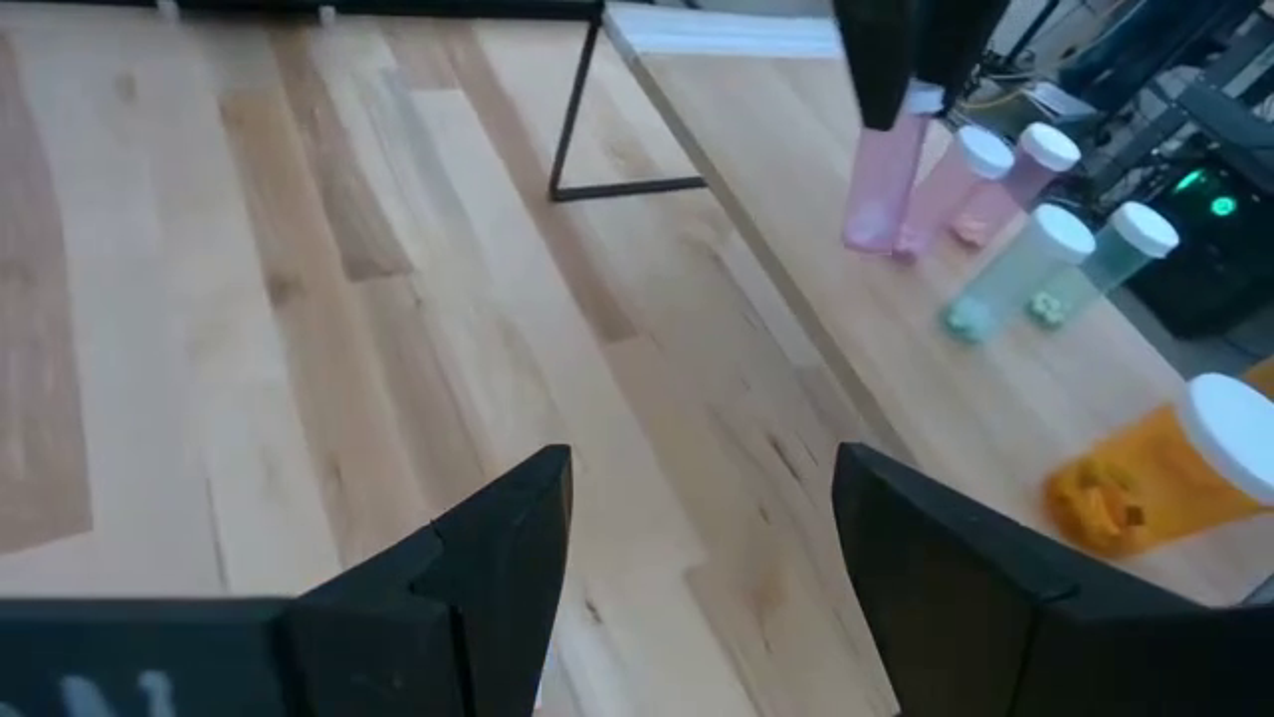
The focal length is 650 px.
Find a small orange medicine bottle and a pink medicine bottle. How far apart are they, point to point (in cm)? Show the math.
Small orange medicine bottle: pixel (1175, 478), depth: about 20.6 cm
Pink medicine bottle: pixel (886, 152), depth: about 23.6 cm
Offset across the image: about 14.1 cm
Depth offset = 23.6 - 20.6 = 3.0 cm
Distance = sqrt(offset across the image^2 + depth offset^2) = sqrt(14.1^2 + 3.0^2) = 14.4 cm
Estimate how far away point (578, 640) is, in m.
0.309
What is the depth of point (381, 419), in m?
0.344
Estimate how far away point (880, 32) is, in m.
0.207
